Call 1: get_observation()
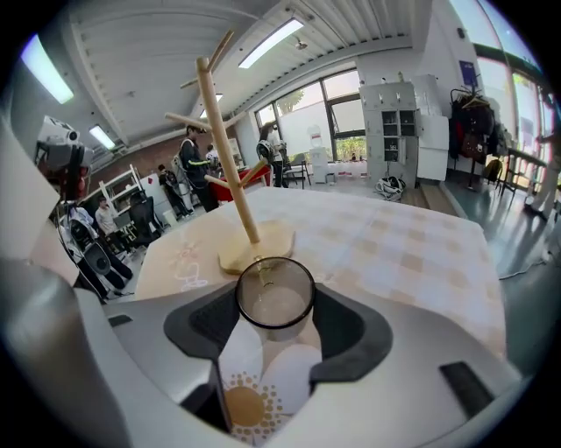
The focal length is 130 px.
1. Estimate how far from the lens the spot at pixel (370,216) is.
0.8 ft.
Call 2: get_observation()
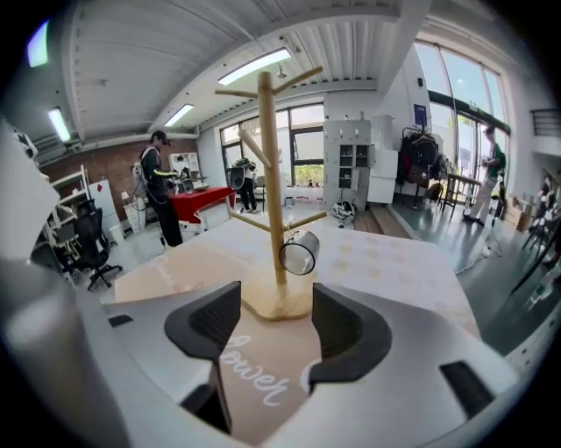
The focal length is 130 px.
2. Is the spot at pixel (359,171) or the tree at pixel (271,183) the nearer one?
The tree at pixel (271,183).
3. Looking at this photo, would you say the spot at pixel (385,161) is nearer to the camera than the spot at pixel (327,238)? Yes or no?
No.
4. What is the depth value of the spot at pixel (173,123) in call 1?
9.8 ft.
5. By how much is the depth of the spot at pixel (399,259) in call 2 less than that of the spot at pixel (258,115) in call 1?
12.1 ft.
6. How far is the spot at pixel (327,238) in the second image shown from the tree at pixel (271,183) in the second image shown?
0.9 ft.
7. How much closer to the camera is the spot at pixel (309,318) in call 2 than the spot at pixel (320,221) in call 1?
0.3 ft.
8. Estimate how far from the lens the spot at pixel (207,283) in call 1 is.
0.6 ft.
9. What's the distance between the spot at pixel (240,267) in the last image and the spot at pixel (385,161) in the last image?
9.1 ft.
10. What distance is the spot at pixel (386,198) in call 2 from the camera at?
7.0 ft.
